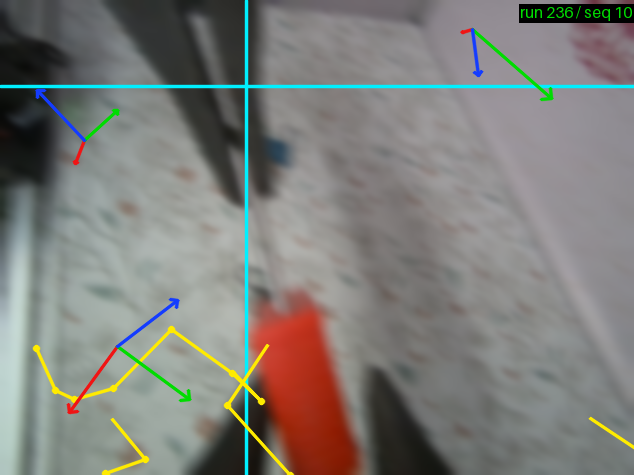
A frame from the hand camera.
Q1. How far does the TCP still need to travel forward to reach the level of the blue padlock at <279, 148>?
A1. 0.342 meters

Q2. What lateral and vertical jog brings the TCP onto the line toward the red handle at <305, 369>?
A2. left 0.003 meters, up 0.023 meters

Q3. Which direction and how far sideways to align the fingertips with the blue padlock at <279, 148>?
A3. left 0.058 meters

